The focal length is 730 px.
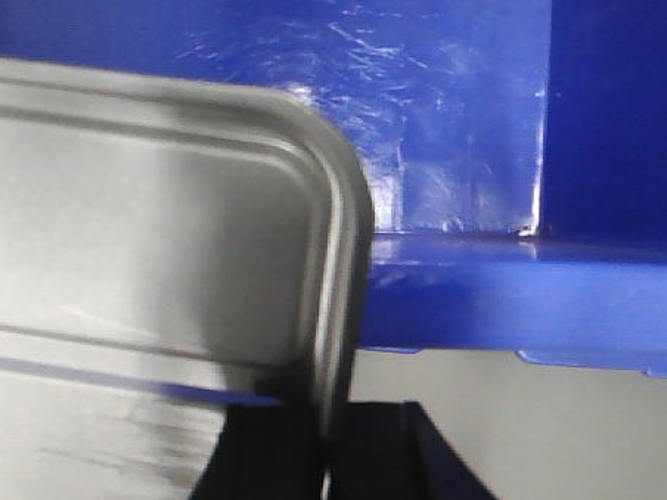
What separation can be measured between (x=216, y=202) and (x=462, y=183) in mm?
203

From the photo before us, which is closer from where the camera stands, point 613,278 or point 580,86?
point 613,278

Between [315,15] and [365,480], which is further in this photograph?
[315,15]

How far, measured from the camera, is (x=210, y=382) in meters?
0.123

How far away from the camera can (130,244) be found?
119 millimetres

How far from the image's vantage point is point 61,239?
120 millimetres

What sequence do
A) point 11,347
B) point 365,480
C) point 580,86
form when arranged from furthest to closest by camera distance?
point 580,86, point 11,347, point 365,480

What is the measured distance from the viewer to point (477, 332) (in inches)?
5.32

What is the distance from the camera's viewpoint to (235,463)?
92 mm

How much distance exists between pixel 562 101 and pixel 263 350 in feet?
0.718

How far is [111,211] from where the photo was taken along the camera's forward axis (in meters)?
0.119

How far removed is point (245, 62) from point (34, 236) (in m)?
0.203

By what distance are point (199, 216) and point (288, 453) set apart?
0.043 metres

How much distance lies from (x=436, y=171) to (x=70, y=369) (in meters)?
0.208

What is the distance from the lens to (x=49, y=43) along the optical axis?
30.7cm

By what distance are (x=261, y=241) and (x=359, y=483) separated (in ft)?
0.143

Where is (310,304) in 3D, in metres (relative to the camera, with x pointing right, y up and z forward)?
(-0.004, -0.009, 0.119)

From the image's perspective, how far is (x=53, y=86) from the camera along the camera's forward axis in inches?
4.60

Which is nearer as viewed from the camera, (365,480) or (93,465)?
(365,480)

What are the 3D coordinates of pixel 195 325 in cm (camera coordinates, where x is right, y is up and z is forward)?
(-2.3, -1.3, 12.1)

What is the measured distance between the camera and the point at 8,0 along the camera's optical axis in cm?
30.6

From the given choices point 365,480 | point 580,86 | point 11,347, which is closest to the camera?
point 365,480

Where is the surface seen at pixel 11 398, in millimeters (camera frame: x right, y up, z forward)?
(-57, -26, 128)
